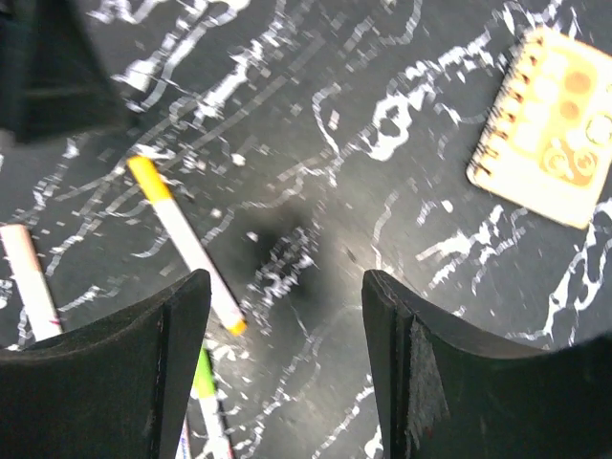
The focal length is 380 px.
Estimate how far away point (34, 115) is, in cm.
16.2
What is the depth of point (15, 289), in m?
0.231
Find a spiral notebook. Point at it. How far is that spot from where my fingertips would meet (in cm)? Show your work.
Where the fingertips would meet: pixel (286, 275), depth ≈ 14.9 cm
Spiral notebook: pixel (542, 157), depth ≈ 23.1 cm
Ahead = object depth - fingertip depth = 23.1 - 14.9 = 8.2 cm
Right of the fingertips ≈ 15.4 cm
Down from the fingertips ≈ -6.4 cm
Total distance = sqrt(ahead^2 + right^2 + down^2) = sqrt(8.2^2 + 15.4^2 + (-6.4)^2) = 18.6 cm
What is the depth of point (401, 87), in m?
0.237
